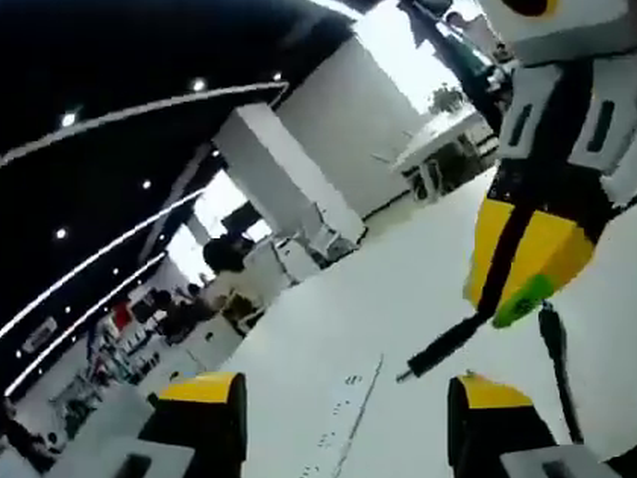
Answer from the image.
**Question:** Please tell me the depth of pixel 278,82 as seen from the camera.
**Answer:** That's 4.44 m.

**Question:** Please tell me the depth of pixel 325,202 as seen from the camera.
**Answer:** That's 4.42 m.

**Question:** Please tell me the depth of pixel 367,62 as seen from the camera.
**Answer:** That's 4.34 m.

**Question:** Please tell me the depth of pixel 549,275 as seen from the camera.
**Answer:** That's 0.10 m.

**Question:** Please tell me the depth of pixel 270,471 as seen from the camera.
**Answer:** That's 0.29 m.

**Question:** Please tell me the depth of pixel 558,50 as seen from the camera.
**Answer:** That's 0.10 m.

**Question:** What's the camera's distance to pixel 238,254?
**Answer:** Around 2.22 m.

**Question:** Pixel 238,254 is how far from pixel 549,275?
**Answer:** roughly 2.22 m

